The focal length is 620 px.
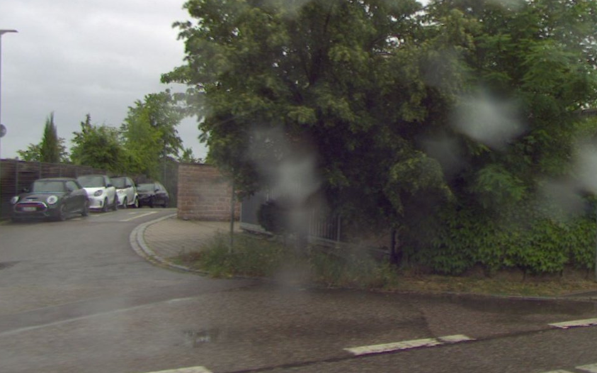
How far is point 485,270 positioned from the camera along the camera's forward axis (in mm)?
10407

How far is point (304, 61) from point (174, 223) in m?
8.64

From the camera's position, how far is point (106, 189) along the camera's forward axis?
26.3 meters

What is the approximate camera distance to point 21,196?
67.6 ft

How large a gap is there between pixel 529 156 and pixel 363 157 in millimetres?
3274

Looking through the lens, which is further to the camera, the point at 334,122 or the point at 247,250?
the point at 247,250

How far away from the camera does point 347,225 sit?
1276 centimetres

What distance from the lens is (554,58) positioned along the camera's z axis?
9362 millimetres

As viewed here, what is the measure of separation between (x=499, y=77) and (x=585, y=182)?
2.47m

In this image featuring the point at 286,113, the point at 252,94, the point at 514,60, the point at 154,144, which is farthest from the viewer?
the point at 154,144

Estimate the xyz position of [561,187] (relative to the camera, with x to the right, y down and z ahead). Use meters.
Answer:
(4.65, 0.03, 10.90)

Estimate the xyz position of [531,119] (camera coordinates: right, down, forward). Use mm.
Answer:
(4038, -1124, 10714)

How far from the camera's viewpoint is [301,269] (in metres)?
10.2

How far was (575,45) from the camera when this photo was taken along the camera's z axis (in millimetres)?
10637

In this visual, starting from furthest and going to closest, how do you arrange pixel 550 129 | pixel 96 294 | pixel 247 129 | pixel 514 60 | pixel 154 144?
pixel 154 144, pixel 550 129, pixel 514 60, pixel 247 129, pixel 96 294

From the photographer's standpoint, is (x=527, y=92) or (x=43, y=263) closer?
(x=527, y=92)

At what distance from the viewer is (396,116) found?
407 inches

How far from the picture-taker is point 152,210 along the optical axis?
22.2m

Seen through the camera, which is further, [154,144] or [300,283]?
[154,144]

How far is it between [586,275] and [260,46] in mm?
6530

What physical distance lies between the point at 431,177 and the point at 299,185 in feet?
9.36

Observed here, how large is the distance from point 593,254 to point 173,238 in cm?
888

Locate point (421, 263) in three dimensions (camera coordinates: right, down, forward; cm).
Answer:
(214, 130, 1075)
